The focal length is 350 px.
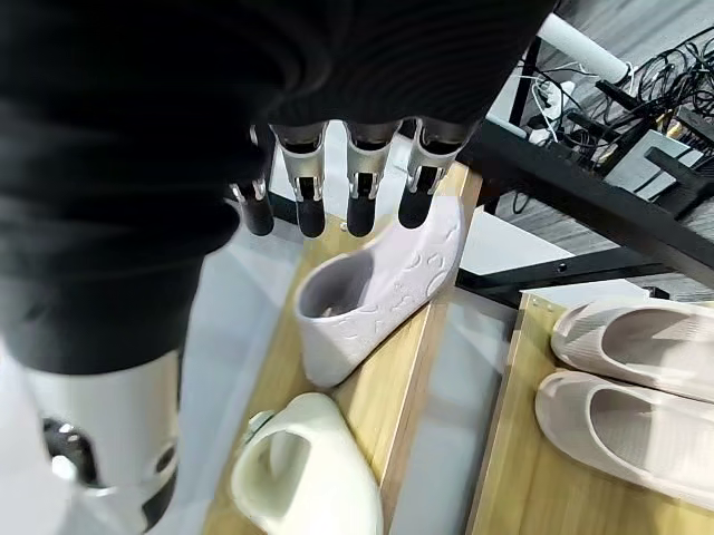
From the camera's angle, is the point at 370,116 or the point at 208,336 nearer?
the point at 370,116

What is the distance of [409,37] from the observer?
61mm

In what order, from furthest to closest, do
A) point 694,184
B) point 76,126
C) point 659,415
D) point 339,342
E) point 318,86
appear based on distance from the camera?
point 694,184 → point 659,415 → point 339,342 → point 318,86 → point 76,126

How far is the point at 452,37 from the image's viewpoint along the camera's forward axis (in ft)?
0.203

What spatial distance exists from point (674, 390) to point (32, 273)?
52.1 centimetres

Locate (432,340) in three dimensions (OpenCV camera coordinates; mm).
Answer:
(59, 36, 225)

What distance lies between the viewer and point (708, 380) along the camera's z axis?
13.81 inches

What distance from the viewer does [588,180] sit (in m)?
0.232

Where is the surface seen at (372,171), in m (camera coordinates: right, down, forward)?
(0.014, -0.048, 0.150)

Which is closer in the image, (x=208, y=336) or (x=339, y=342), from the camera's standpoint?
(x=339, y=342)

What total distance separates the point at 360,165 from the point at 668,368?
0.436m

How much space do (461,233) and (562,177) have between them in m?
0.075

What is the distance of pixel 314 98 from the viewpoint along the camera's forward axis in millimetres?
73

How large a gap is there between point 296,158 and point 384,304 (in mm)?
131

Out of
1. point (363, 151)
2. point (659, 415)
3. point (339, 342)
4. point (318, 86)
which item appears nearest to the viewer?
point (318, 86)

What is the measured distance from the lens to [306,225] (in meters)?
0.184

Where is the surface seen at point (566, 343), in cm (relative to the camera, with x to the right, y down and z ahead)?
(28.5, 7.5, 44.6)

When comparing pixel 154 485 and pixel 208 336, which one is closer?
pixel 154 485

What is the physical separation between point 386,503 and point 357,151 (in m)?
0.190

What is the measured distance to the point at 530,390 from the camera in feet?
1.488

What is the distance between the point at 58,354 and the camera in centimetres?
5.5

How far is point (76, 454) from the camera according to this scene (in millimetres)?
63
